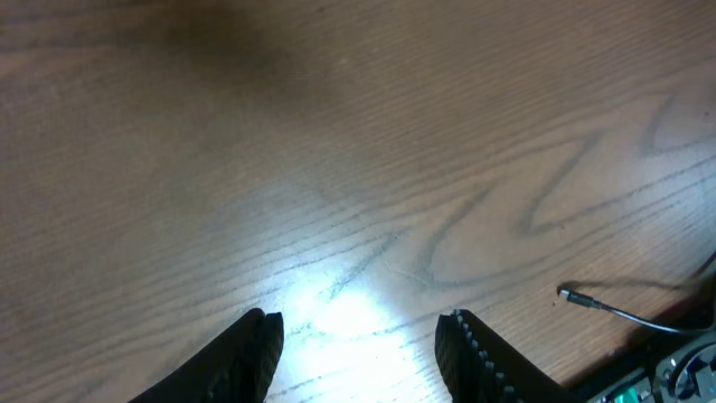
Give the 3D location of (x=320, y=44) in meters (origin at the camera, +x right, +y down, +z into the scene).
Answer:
(-0.027, -0.106, 0.243)

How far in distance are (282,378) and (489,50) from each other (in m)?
0.288

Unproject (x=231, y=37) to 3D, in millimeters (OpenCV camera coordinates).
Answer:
(-82, -105, 230)

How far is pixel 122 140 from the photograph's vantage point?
221 millimetres

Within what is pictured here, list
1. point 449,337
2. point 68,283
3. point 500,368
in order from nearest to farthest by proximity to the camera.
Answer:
point 500,368
point 449,337
point 68,283

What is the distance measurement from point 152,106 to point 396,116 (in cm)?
15.9

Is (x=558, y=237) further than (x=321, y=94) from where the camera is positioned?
Yes

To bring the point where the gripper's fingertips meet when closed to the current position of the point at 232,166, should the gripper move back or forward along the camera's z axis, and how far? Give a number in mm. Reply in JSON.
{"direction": "forward", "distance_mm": 143}

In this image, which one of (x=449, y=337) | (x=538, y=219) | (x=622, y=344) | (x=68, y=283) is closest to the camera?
(x=449, y=337)

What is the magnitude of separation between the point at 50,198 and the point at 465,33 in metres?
0.295

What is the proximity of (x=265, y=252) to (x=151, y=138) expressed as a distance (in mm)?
102

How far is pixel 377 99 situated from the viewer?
257mm

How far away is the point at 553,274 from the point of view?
1.019 ft

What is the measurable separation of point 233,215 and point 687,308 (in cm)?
43.2

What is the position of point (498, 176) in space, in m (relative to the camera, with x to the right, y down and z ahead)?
(0.109, -0.020, 0.287)

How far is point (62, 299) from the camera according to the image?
0.731 ft

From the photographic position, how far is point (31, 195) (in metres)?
0.213

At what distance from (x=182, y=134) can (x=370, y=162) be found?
12.5 centimetres

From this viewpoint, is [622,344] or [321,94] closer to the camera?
[321,94]

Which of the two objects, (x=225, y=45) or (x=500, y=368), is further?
(x=225, y=45)

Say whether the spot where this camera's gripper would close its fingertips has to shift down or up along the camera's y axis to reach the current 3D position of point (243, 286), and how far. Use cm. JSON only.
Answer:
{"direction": "down", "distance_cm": 2.4}

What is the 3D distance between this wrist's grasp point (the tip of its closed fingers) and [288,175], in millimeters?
168

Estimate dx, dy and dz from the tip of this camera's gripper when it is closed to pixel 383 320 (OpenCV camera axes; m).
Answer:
(0.018, 0.057, 0.182)

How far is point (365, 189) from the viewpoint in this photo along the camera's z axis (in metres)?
0.262

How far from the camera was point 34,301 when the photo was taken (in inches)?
8.64

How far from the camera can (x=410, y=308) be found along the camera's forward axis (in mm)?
281

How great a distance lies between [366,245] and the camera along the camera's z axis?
0.267 m
